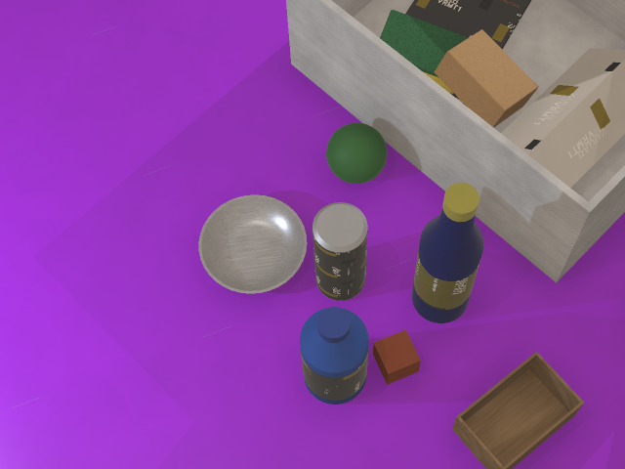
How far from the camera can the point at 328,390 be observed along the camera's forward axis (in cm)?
103.6

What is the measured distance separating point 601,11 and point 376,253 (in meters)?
0.401

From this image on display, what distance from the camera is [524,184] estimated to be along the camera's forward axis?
1.030 meters

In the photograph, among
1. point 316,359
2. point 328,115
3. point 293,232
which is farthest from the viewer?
point 328,115

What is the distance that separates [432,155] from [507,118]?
12.7 cm

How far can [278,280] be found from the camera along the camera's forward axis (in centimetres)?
112.2

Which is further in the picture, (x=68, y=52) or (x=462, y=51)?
(x=68, y=52)

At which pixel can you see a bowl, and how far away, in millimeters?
[252, 244], 1153 millimeters

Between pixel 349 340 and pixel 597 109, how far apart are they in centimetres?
38.2

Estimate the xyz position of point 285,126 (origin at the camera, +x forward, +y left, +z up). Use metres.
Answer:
(1.219, 0.031, 0.124)

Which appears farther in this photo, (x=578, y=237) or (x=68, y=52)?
(x=68, y=52)

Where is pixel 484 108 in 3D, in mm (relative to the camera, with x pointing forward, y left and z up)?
(1149, -186, 135)

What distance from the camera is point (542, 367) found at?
105.4cm

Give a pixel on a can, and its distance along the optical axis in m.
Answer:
[340,250], 1.008 m

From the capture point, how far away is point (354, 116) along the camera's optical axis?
48.11 inches

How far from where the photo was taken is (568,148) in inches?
43.78

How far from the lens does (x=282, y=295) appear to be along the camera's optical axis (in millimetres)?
1131

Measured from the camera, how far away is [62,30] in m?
1.284

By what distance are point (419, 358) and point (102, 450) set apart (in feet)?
1.086
